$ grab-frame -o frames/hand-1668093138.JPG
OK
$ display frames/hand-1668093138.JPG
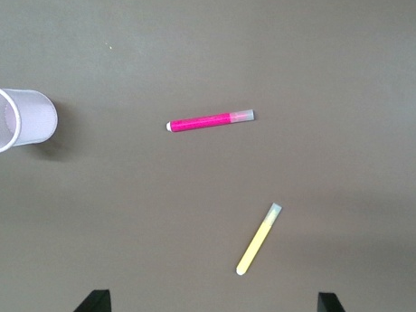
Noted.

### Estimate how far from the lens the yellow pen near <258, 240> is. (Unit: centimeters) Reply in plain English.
The distance from the camera to the yellow pen near <258, 240> is 55.6 cm.

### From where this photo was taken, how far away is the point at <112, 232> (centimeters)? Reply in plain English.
Relative to the camera, the point at <112, 232> sits at a depth of 58.8 cm.

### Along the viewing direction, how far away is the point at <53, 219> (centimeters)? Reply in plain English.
Along the camera's viewing axis, the point at <53, 219> is 59.7 cm out.

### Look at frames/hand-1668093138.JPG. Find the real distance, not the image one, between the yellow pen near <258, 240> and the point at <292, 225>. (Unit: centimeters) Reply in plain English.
The vector from the yellow pen near <258, 240> to the point at <292, 225> has a length of 6.0 cm.

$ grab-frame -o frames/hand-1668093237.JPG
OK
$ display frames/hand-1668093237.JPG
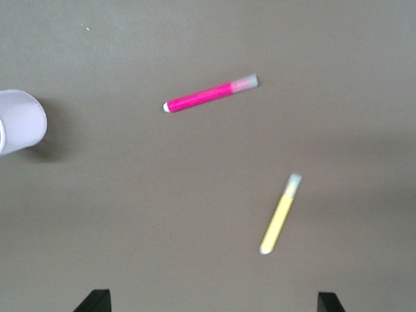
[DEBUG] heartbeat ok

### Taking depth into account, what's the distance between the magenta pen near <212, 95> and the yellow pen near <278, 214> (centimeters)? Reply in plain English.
The 3D distance between the magenta pen near <212, 95> and the yellow pen near <278, 214> comes to 20.0 cm.

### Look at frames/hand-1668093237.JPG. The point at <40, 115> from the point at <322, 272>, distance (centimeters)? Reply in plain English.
Straight-line distance, the point at <40, 115> to the point at <322, 272>: 48.1 cm.

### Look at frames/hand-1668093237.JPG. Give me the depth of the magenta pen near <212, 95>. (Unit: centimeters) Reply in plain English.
The depth of the magenta pen near <212, 95> is 49.0 cm.

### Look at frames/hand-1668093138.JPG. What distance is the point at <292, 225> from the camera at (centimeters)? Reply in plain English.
Seen from the camera, the point at <292, 225> lies at a depth of 55.2 cm.

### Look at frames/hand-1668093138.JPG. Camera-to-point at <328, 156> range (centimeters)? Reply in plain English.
The camera sees the point at <328, 156> at a depth of 53.2 cm.

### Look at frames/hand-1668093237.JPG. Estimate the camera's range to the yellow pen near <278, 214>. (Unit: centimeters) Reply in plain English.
Looking through the camera, the yellow pen near <278, 214> is about 51.5 cm away.

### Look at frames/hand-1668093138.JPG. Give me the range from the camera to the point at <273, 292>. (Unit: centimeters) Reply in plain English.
The camera depth at the point at <273, 292> is 57.0 cm.

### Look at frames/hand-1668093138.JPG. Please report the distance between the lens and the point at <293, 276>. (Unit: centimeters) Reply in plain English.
The point at <293, 276> appears at a camera distance of 56.2 cm.

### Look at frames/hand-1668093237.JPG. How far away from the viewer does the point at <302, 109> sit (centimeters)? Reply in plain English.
The z-distance from the camera to the point at <302, 109> is 48.3 cm.

